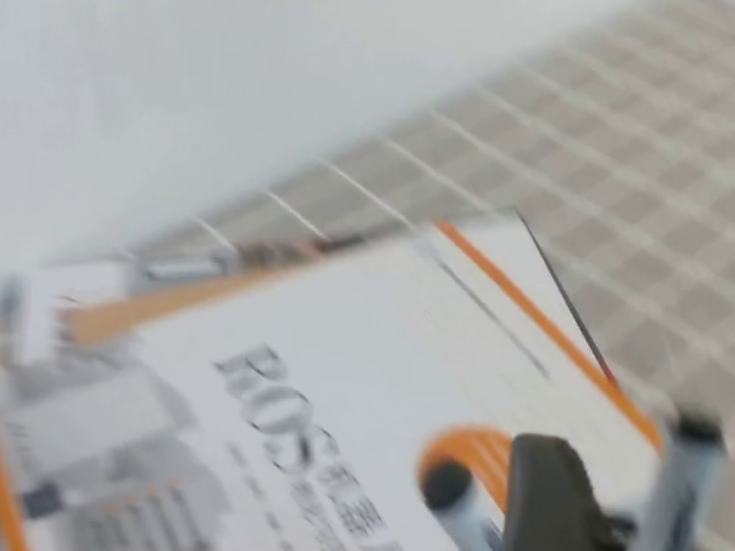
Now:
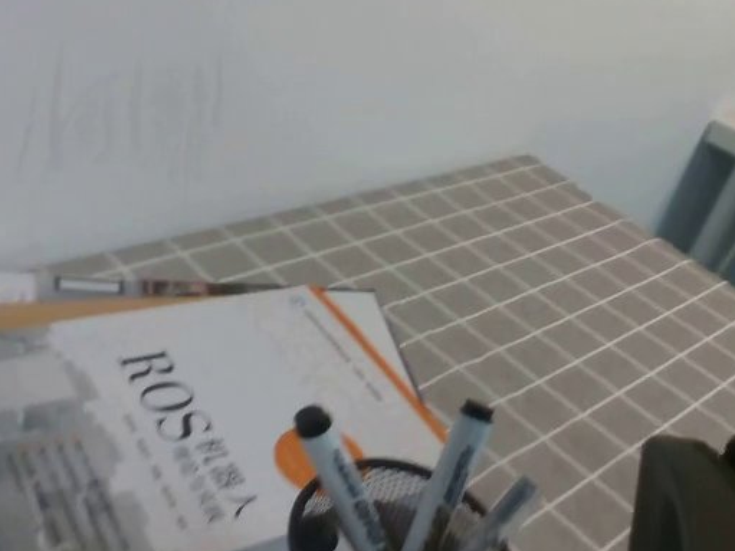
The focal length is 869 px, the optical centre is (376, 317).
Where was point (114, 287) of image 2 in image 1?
[211, 263]
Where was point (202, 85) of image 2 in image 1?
out of view
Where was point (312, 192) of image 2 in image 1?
[430, 94]
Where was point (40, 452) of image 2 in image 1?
[132, 511]
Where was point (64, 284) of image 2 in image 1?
[155, 269]
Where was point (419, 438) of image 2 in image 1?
[605, 425]
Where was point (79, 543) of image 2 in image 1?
out of view
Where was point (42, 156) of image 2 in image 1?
[93, 122]
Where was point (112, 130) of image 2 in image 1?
[171, 72]
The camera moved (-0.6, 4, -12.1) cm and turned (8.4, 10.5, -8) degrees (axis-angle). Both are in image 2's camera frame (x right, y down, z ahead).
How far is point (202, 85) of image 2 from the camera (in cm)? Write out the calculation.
Same point in image 1: out of view, so can't triangulate
Depth by eye ≈ 59.6 cm
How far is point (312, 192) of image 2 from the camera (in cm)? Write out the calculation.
Same point in image 1: (430, 94)
Lens distortion: small
Without the rotation = (430, 94) rotated by (-8.4, -10.5, 8) degrees = (292, 224)
Shift in y = 224 − 192 = 32 px
Pixels from centre = 224 − 317 = -93 px
Depth = (focal length × move down − pixels from centre × move ahead) / shift = (869 × 4 − (-93) × (-12.1)) / 32 = (3476 − 1125.3) / 32 = 2350.7 / 32 = 73.5 cm
